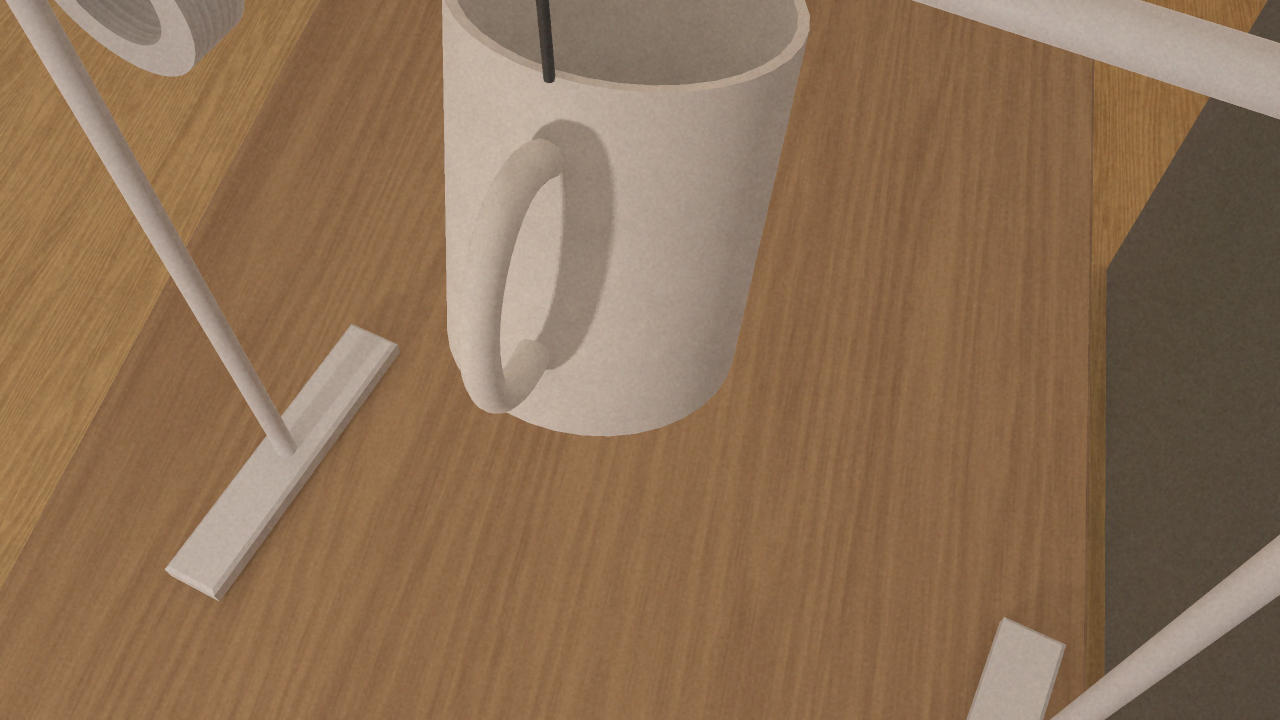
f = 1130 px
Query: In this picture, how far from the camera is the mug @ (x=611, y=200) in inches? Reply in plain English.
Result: 10.6 inches.
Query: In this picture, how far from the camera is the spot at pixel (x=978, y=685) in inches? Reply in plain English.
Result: 20.7 inches.
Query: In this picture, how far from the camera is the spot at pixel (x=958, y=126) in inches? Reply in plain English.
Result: 28.1 inches.
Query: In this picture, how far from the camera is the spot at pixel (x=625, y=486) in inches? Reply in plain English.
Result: 22.9 inches.
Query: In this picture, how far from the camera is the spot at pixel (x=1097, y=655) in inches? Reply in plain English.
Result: 56.1 inches.
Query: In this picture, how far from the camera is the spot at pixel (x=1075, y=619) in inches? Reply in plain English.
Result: 21.5 inches.
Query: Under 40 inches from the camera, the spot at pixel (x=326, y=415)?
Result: Yes.
